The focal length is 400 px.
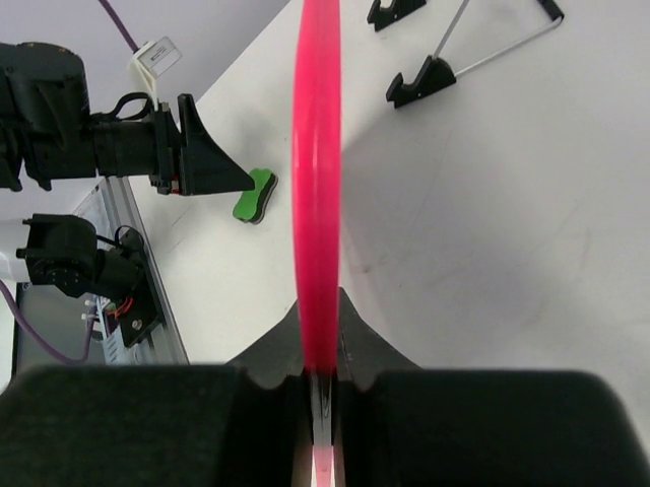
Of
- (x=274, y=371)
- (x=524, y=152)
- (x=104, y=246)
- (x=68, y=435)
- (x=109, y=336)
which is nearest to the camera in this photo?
(x=68, y=435)

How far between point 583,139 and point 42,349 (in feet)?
2.60

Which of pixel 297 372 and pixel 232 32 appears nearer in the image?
pixel 297 372

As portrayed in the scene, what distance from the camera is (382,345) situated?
89 mm

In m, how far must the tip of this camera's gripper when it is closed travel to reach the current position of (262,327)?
0.30

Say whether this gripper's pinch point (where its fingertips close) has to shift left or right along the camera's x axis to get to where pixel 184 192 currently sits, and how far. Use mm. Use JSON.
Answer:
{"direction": "left", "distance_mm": 146}

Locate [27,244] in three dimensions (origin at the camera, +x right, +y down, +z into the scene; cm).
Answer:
(-33.8, -0.6, 44.5)

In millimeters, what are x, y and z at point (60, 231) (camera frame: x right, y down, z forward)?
(-318, -21, 469)

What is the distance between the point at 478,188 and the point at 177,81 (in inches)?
23.74

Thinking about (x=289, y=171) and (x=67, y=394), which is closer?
(x=67, y=394)

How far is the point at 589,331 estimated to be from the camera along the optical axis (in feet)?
0.92

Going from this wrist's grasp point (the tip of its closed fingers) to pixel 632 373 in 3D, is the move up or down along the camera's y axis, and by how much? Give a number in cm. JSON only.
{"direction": "down", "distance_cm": 6.6}

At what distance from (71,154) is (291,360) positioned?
37.8cm

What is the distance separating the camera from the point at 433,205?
0.38m

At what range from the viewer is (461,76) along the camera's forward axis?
425mm

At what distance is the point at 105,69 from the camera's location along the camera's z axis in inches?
25.77

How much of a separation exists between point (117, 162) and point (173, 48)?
0.14m

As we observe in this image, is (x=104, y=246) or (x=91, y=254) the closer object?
(x=91, y=254)

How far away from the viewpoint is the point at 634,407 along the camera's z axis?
25.4 centimetres

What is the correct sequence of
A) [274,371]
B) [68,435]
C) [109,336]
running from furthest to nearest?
[109,336] → [274,371] → [68,435]

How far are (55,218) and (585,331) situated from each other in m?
0.56

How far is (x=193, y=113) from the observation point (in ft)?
1.28

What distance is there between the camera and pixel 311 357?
0.08m

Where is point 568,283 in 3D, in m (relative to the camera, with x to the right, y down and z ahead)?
(0.185, 0.026, 0.299)

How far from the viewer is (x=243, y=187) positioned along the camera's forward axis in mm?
452

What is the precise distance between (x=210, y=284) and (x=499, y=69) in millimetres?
411

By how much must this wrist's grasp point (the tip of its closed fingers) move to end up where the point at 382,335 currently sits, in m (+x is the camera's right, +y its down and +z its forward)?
(0.053, 0.061, 0.210)
